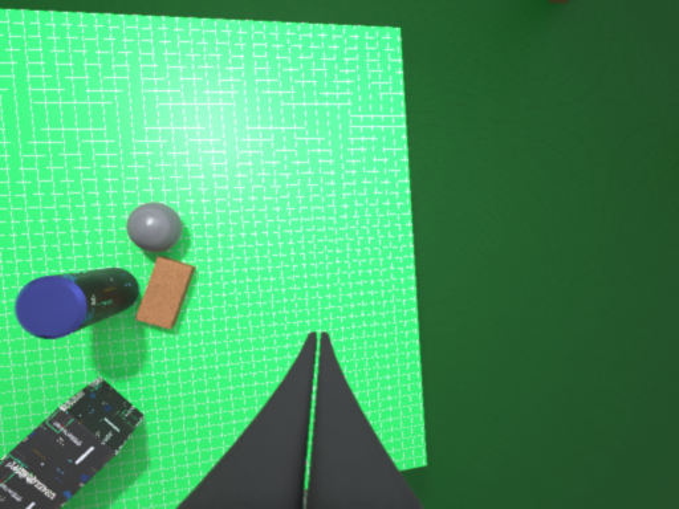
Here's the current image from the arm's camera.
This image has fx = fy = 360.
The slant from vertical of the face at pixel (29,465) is 90°.
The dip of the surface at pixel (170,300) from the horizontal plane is 1°.
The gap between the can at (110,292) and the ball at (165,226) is 1.3 inches.
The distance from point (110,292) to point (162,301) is 2.6 inches.
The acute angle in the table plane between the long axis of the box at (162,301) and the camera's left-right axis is 71°.
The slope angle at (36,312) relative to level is 0°.
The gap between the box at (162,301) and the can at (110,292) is 0.4 inches.
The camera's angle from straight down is 11°.
